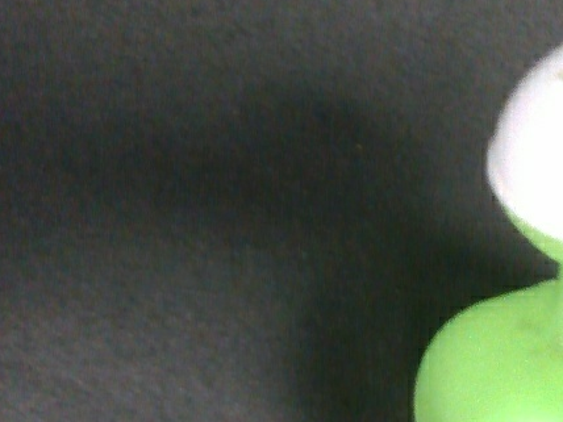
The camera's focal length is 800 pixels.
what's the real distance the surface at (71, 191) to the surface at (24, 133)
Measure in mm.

19mm or so.

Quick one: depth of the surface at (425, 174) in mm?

Close to 201mm.

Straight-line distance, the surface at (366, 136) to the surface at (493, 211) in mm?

Somewhere around 37mm.

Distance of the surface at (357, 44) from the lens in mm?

Roughly 204mm from the viewpoint.

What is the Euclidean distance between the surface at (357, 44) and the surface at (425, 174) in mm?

Somewhere around 37mm.

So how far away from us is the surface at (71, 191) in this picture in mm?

206mm from the camera.

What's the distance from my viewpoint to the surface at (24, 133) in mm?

Close to 207mm.

